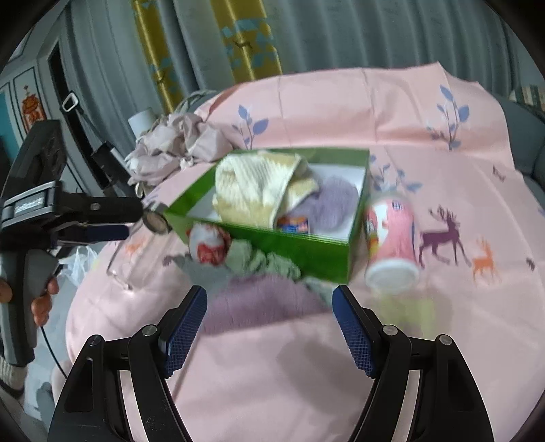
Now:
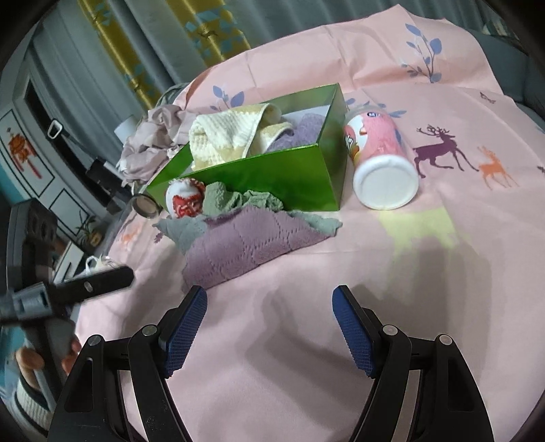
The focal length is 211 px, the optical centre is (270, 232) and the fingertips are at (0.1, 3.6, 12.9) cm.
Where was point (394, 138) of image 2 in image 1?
[410, 235]
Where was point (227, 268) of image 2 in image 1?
[246, 324]
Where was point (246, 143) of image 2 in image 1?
[275, 202]
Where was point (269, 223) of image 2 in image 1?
[289, 293]
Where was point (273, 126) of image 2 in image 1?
[300, 184]
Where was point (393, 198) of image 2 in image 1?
[394, 286]
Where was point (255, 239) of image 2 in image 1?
[275, 305]
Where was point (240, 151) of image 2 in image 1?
[269, 210]
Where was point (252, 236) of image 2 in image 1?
[273, 302]
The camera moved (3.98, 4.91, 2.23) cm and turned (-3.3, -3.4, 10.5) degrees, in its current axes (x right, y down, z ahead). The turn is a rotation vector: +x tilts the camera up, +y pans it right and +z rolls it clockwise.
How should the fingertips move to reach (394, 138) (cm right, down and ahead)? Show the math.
In image 1: (410, 235)
Lens distortion: too large to triangulate
Estimated depth ≈ 14.9 cm
Right of the camera ≈ 11.0 cm
Down from the camera ≈ -8.4 cm
From the fingertips = (right, down, depth) - fingertips = (11.0, -8.4, 14.9) - (0.1, 3.6, 12.9) = (10.9, -12.0, 2.0) cm
Between the fingers? no
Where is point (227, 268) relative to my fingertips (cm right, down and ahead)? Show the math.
In image 1: (246, 324)
Lens distortion: small
With the camera's turn undone = (246, 324) rotated by (3.3, 3.4, -10.5) degrees = (275, 311)
Disparity in x = 275 - 227 = 48 px
Pixels from centre = 275 - 270 = 5 px
Depth = (focal length · move right - pixels from centre · move ahead) / disparity = (211 · 3.98 - 5 · 2.23) / 48 = (839.78 - 11.15) / 48 = 828.63 / 48 = 17.3 cm
Right of the camera = (x - centre x) · depth / focal length = (227 - 270) · 17.3 / 211 = -3.5 cm
Down from the camera = (y - centre y) · depth / focal length = (268 - 232) · 17.3 / 211 = 3.0 cm
From the fingertips = (right, down, depth) - fingertips = (-3.5, 3.0, 17.3) - (0.1, 3.6, 12.9) = (-3.6, -0.6, 4.4) cm
Between the fingers? no
